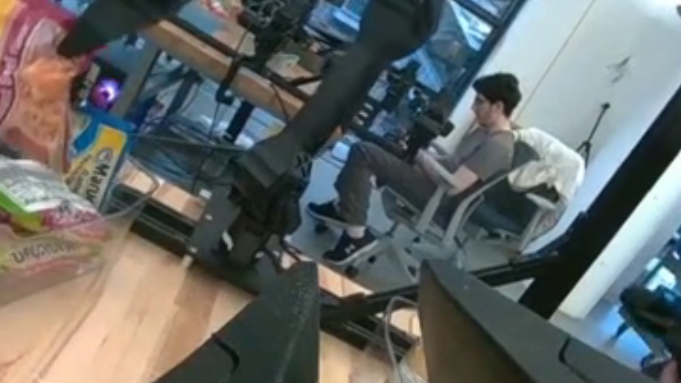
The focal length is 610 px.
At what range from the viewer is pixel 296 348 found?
2.87 inches

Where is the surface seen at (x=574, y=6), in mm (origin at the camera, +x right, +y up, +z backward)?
(1658, 1315, -4338)

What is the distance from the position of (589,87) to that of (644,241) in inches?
46.38

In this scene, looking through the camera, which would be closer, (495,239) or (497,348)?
(497,348)

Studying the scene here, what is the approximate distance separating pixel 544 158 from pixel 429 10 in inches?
123.04

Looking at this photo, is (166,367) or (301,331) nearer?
(301,331)

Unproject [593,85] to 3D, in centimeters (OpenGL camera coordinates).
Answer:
(183.7, 77.4, -446.6)

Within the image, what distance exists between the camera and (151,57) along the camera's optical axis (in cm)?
209.3

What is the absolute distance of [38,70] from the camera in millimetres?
483

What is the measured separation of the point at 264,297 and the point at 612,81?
4.851 m

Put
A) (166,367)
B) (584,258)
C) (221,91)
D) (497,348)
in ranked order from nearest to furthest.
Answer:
(497,348) → (166,367) → (584,258) → (221,91)

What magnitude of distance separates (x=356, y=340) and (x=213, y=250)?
218 millimetres

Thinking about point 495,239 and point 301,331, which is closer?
point 301,331

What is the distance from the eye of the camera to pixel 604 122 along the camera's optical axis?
451.8 centimetres

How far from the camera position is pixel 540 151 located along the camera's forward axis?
361.4 centimetres

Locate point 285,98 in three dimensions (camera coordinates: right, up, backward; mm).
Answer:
(-177, 294, -1921)

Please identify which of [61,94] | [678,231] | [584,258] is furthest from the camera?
[678,231]

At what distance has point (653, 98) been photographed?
4.437m

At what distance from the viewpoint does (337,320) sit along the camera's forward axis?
786mm

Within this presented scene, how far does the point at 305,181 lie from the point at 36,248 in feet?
1.024

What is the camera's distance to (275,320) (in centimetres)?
8.0

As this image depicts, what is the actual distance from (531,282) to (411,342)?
0.589 ft

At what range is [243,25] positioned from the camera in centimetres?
205.8
